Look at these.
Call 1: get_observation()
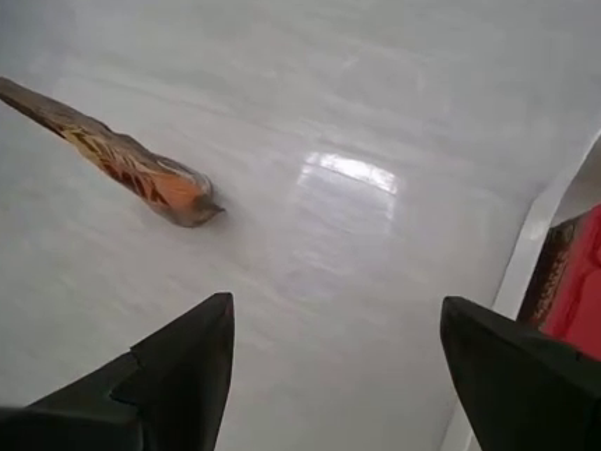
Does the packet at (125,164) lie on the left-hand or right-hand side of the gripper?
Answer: Left.
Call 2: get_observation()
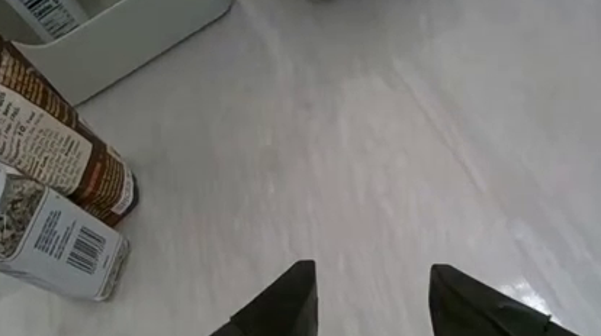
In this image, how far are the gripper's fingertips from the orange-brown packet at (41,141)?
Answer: About 23 cm straight-line.
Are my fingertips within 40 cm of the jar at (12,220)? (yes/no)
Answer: Yes
